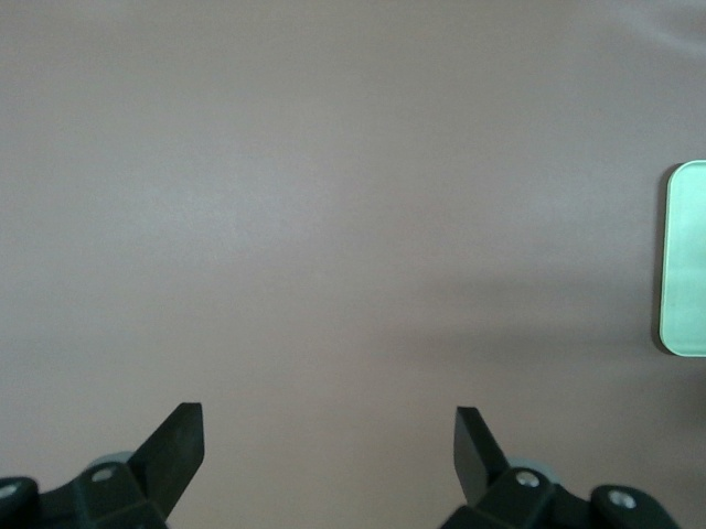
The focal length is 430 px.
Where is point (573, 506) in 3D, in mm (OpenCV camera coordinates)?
(52, 57, 102)

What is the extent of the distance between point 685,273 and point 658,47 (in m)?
0.31

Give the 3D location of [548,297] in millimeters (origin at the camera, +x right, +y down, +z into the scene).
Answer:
(267, 39, 592)

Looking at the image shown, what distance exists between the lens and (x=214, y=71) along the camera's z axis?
0.59 metres

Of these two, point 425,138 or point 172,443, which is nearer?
point 172,443

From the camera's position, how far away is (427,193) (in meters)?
0.59

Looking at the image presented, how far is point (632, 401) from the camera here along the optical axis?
595mm

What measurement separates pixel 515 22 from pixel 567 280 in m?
0.36

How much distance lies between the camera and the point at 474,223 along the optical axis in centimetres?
59.0

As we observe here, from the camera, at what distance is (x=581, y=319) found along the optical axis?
0.59 meters

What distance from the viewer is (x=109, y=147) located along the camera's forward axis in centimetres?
59.9

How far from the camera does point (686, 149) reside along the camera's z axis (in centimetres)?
57.6

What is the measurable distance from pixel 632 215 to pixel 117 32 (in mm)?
758

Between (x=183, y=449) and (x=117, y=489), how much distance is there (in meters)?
0.04

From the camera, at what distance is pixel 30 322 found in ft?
2.02

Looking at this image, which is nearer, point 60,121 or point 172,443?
point 172,443
